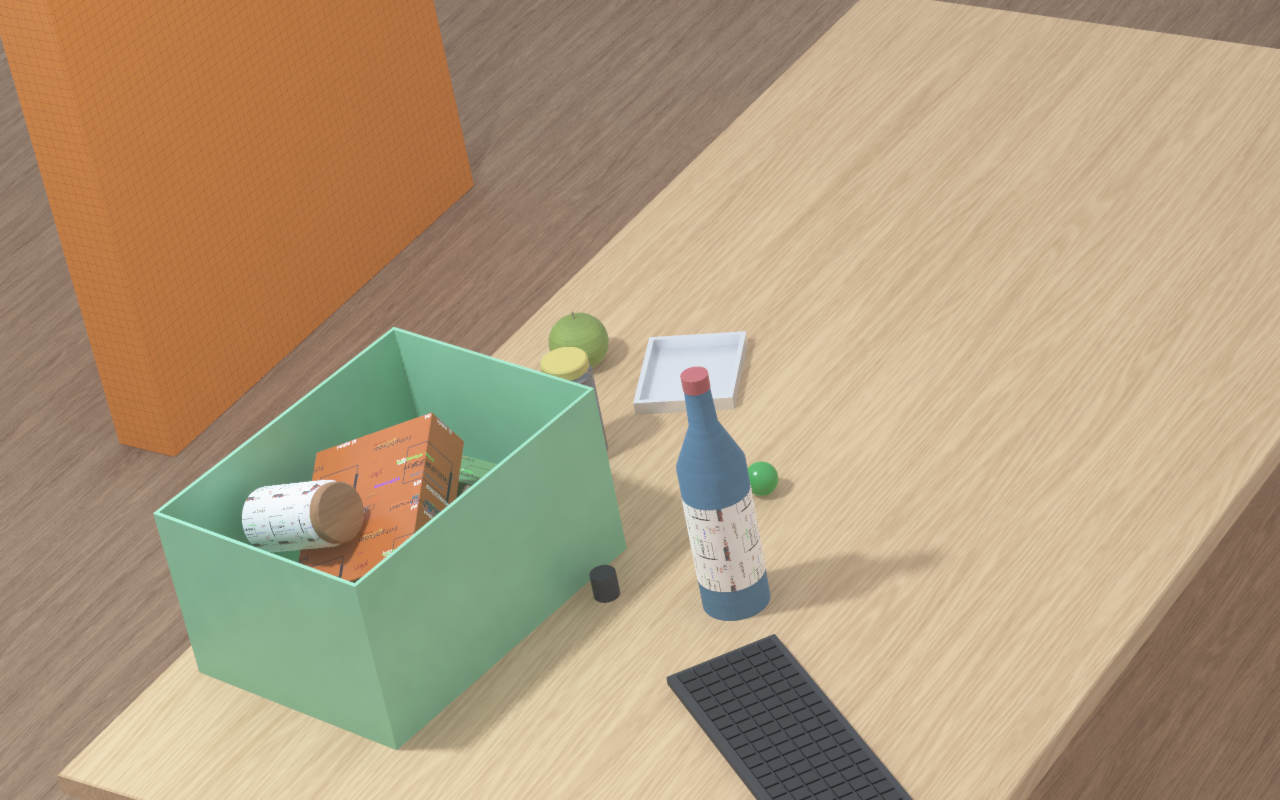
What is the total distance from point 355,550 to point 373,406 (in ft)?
0.909

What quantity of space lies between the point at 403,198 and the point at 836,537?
81.13 inches

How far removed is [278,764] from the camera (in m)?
4.055

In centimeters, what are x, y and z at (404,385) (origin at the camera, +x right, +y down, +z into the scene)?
(-27.2, -1.7, 437.0)

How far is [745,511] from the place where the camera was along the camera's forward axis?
406.9 centimetres

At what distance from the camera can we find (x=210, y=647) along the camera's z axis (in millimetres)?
4173

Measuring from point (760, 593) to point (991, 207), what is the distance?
0.840 meters

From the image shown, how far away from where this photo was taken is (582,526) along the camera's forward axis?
420.5 centimetres

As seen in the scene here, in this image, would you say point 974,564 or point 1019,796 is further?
point 974,564

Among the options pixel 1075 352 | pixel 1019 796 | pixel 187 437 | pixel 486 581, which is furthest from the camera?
pixel 187 437

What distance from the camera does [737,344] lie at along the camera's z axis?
4590mm

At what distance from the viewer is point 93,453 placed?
581.4cm

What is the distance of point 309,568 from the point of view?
12.999ft

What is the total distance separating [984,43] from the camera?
5.119m

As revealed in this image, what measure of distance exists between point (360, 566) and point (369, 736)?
18.4cm

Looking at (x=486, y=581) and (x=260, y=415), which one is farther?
(x=260, y=415)

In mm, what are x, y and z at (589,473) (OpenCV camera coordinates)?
(-56, 82, 4191)
